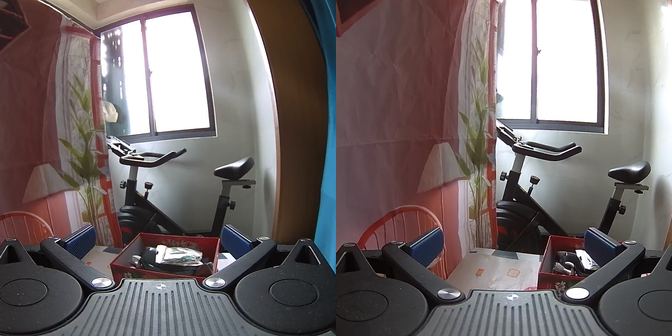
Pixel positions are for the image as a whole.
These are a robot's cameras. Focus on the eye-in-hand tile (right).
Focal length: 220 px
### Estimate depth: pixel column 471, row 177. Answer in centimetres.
83.2cm or so.

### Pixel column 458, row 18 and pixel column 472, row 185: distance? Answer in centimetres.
Somewhere around 62.1cm.

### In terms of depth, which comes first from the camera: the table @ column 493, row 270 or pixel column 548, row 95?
The table @ column 493, row 270 is in front.

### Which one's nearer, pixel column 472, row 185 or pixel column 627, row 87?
The nearer one is pixel column 472, row 185.

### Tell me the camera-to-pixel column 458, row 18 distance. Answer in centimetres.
Looks like 58.8cm.

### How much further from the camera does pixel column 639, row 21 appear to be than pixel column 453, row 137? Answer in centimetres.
It's 41.3cm deeper.

